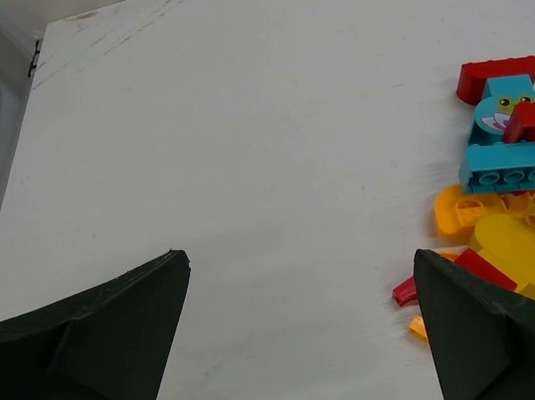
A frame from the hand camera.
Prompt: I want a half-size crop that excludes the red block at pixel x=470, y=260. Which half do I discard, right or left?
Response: Right

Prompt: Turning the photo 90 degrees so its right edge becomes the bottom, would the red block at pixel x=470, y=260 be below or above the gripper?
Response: Below

